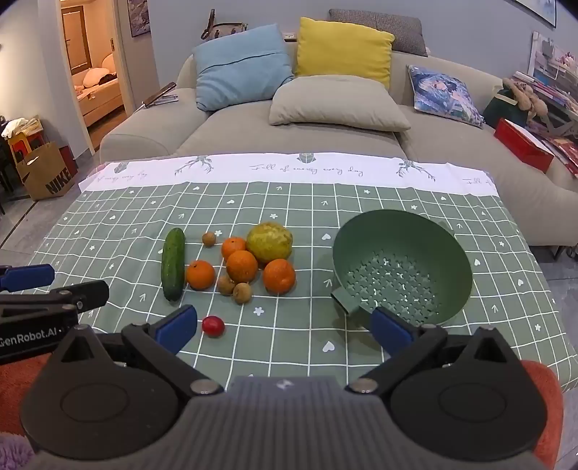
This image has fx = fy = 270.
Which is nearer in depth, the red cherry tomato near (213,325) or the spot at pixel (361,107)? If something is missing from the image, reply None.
The red cherry tomato near (213,325).
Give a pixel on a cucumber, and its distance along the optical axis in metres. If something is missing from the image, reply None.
(173,263), 0.387 m
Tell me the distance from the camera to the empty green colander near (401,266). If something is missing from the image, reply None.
0.398 m.
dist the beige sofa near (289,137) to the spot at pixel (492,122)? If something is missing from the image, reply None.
1.021 m.
